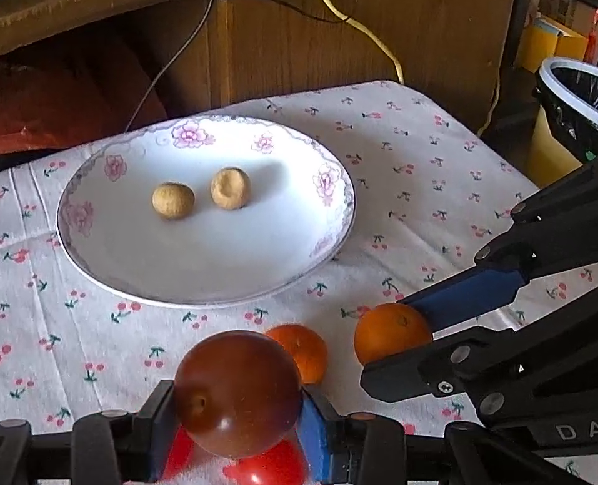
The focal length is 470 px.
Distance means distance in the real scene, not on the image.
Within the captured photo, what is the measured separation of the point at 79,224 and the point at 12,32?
0.136 m

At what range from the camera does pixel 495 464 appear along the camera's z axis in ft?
0.268

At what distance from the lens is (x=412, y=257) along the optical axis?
11.54 inches

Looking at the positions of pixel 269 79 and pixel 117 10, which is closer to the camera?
pixel 117 10

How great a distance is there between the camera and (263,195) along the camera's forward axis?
0.315 meters

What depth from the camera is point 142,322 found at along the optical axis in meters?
0.241

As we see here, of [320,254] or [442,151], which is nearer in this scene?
[320,254]

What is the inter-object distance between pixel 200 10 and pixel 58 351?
1.026 ft

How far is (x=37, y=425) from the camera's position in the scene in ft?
0.610

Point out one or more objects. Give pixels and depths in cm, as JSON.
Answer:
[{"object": "white flowered plate", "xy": [234, 276], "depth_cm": 26.2}, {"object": "small orange", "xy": [391, 341], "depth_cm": 16.5}, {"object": "black liner", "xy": [596, 100], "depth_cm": 65.1}, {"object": "dark red-brown plum", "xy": [237, 401], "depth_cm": 12.8}]

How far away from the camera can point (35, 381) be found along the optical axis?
204mm

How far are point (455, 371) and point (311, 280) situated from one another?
15.2 centimetres

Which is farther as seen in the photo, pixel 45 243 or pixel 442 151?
pixel 442 151

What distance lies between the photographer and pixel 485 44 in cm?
55.1

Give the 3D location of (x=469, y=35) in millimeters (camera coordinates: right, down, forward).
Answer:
(222, -264, 523)

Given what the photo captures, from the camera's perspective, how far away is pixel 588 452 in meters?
0.084

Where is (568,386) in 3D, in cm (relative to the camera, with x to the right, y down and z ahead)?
(6.5, 3.2, 9.3)

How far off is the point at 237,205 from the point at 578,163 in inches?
19.78
